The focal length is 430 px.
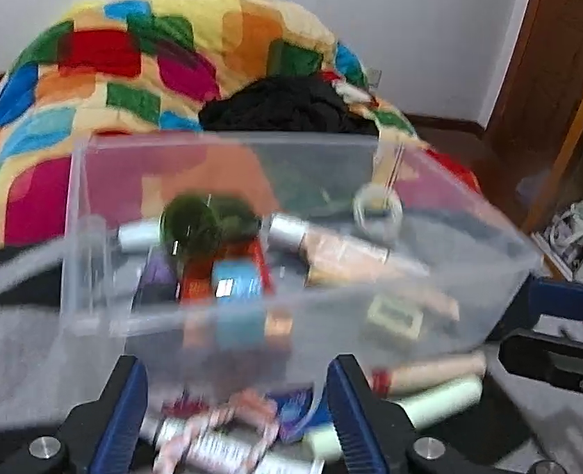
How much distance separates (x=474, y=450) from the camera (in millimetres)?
195

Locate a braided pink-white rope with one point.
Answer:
(201, 466)

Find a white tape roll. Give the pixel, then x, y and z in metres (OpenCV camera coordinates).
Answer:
(376, 214), at (0.075, -0.020, 0.371)

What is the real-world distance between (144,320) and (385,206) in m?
0.272

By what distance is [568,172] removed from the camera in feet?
4.296

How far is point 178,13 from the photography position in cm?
79.2

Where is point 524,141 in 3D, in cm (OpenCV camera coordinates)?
(132.6, -54.2, 211.2)

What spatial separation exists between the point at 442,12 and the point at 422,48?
0.237 metres

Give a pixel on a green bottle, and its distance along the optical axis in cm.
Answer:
(194, 224), 23.6 cm

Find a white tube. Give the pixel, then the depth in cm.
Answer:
(263, 470), 16.1 cm

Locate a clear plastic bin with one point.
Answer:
[100,254]

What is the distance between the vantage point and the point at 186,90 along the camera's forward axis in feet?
2.511

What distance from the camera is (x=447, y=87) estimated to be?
7.434 ft

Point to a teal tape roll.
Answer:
[237,289]

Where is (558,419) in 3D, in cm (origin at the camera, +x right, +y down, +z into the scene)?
(17.9, 11.4, 22.1)

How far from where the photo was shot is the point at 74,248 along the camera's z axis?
6.15 inches

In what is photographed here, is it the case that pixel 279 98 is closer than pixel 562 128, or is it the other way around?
pixel 279 98

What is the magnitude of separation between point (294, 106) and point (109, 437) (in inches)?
28.80

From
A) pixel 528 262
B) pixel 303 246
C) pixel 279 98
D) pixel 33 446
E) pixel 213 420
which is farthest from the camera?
pixel 279 98

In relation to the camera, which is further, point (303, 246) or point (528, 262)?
point (303, 246)

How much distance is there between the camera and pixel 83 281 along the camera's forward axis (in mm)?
150

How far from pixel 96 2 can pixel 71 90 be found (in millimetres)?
1059

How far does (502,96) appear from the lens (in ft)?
7.320
